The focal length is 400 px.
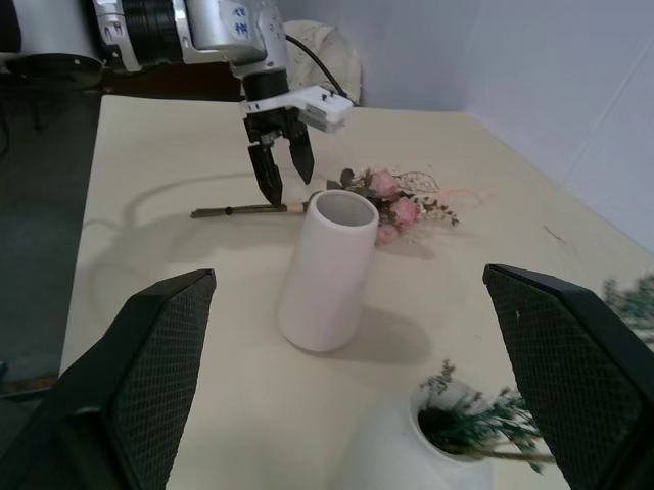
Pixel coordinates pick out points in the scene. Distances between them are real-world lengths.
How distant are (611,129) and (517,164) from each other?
0.161 meters

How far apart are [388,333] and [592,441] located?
33.9 cm

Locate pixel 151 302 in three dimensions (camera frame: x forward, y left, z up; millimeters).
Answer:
(74, 31, -11)

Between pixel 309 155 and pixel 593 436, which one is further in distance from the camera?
pixel 309 155

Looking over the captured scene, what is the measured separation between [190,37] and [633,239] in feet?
2.344

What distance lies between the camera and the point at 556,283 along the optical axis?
81 mm

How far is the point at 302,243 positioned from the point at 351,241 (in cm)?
4.4

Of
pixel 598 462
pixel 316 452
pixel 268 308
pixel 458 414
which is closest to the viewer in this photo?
pixel 598 462

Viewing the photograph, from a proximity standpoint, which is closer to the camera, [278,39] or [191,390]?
[191,390]

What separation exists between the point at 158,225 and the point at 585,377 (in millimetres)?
457

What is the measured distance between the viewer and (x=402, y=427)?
196 millimetres

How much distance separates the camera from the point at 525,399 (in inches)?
3.34

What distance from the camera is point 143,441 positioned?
0.063 metres

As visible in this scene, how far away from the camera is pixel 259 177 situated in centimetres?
43.4

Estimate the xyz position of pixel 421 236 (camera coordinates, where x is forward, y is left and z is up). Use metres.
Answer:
(0.538, -0.134, 0.008)

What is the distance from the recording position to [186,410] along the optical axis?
82 millimetres

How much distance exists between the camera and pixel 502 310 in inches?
3.82

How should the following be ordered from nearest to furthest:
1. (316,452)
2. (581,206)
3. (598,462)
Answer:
(598,462) → (316,452) → (581,206)

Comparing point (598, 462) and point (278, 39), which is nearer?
point (598, 462)

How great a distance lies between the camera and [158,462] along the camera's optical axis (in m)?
0.068

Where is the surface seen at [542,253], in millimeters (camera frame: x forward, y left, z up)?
(565, -312, -16)

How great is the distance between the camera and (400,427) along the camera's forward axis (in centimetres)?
19.8

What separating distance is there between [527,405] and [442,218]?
51.7 centimetres
